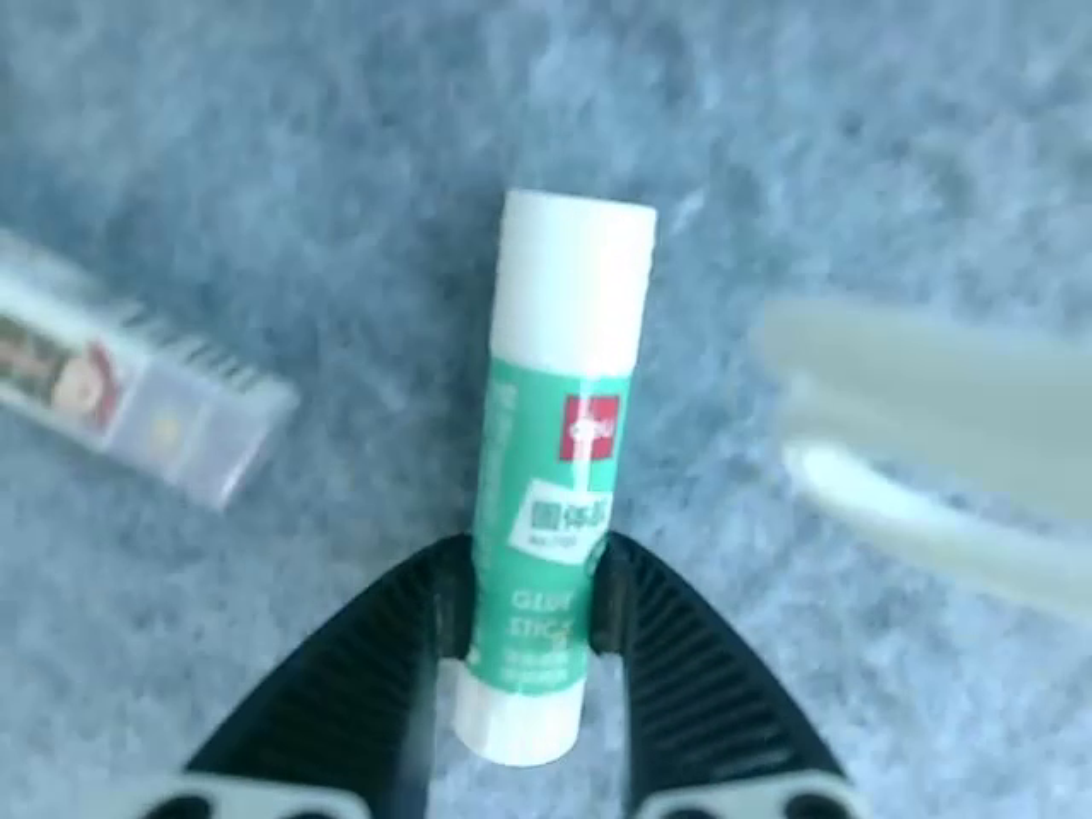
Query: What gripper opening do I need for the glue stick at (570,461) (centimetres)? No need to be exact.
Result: 2 centimetres
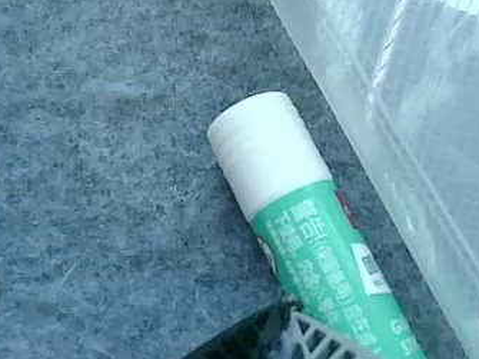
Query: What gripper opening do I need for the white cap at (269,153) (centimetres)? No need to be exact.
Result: 2 centimetres
